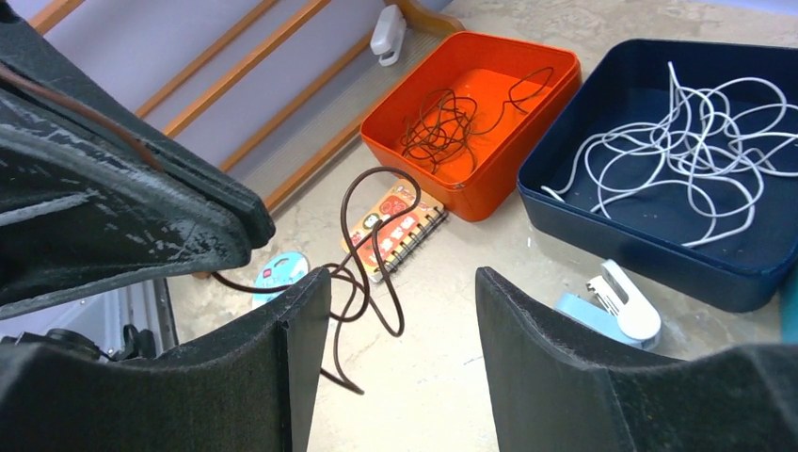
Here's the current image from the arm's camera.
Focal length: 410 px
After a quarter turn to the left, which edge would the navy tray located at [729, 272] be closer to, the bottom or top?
top
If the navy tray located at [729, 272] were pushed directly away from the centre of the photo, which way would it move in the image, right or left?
right
